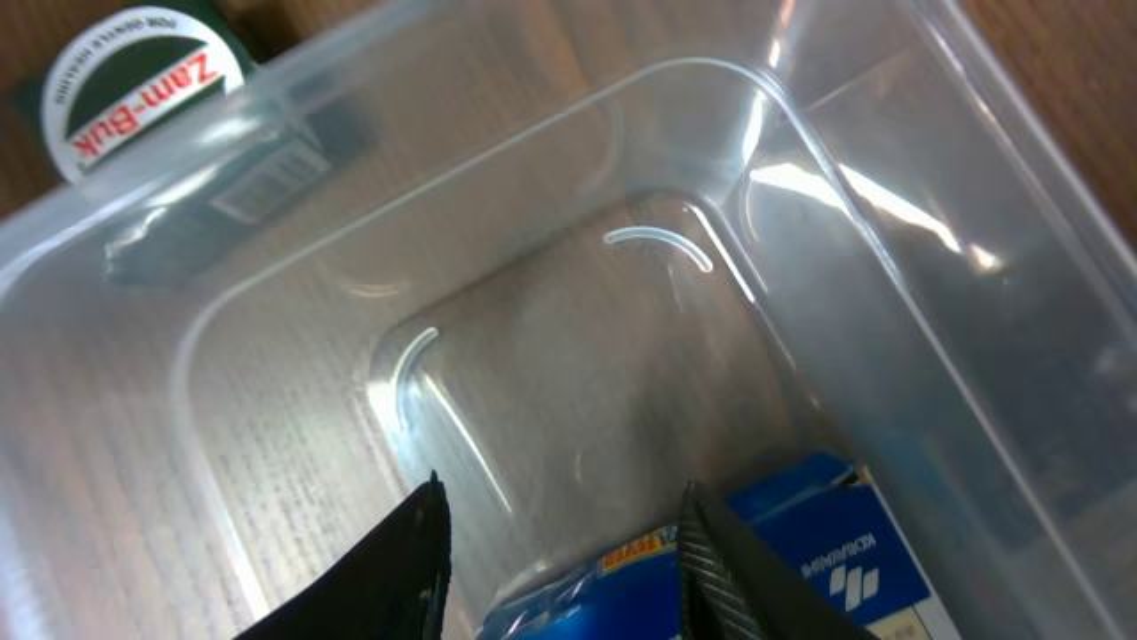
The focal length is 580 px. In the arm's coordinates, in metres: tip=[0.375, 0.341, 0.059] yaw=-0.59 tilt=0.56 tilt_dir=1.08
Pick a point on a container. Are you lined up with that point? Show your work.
Container: pixel (700, 240)
Where the gripper would land: (577, 474)
Gap right in the image ≈ 0.035 m
Gap up in the image ≈ 0.065 m
Image right, in the arm's axes = (cos(yaw), sin(yaw)) = (cos(-0.59), sin(-0.59)) = (0.831, -0.556)
Image up, in the arm's axes = (-sin(yaw), cos(yaw)) = (0.556, 0.831)
Move = gap right · image right + gap up · image up = 0.035 · (0.831, -0.556) + 0.065 · (0.556, 0.831) = (0.065, 0.035) m
Target = tip + move = (0.375, 0.341) + (0.065, 0.035) = (0.440, 0.376) m
Length of the move = √(0.065² + 0.035²) = 0.074 m
Lined up (within 0.02 m)? 0.074 ≥ 0.02, so no
